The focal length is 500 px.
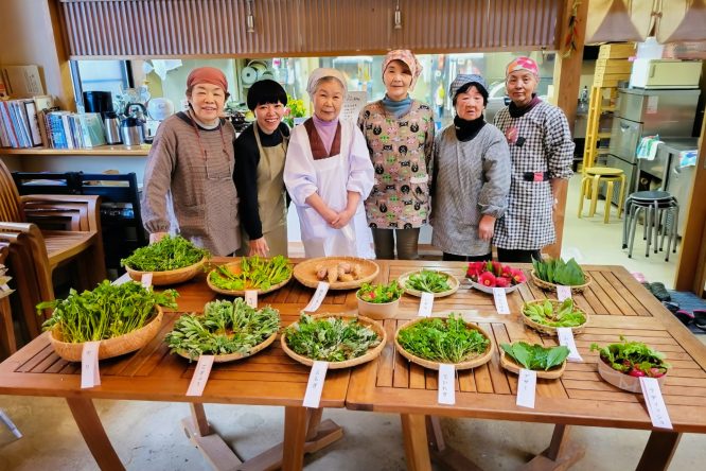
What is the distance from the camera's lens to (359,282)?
5.98 ft

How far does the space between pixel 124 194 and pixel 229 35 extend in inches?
50.6

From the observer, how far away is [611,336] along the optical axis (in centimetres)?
151

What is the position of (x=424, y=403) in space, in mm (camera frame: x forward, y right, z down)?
(1214, 174, 409)

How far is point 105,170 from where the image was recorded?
3.72 meters

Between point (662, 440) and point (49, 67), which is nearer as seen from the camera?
point (662, 440)

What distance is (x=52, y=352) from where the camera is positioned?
4.88 ft

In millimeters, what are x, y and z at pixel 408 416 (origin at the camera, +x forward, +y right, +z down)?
(1375, 154, 499)

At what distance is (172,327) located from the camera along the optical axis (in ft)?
5.28

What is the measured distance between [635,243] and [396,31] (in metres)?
2.94

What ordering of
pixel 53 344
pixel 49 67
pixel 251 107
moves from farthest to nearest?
1. pixel 49 67
2. pixel 251 107
3. pixel 53 344

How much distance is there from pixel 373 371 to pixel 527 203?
1.44 meters

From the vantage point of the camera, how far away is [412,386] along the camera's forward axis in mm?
1285

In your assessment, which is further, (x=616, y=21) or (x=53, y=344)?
(x=616, y=21)

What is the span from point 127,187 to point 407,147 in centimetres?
202

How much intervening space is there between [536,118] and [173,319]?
1824mm

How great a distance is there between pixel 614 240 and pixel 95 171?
446cm

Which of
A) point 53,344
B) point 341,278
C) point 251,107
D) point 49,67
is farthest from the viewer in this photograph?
point 49,67

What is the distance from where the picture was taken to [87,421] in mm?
1639

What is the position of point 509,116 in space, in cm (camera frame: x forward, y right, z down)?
(244, 77, -58)

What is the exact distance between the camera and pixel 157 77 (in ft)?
16.1

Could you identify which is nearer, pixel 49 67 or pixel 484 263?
pixel 484 263

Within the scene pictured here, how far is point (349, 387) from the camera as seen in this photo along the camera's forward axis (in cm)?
129
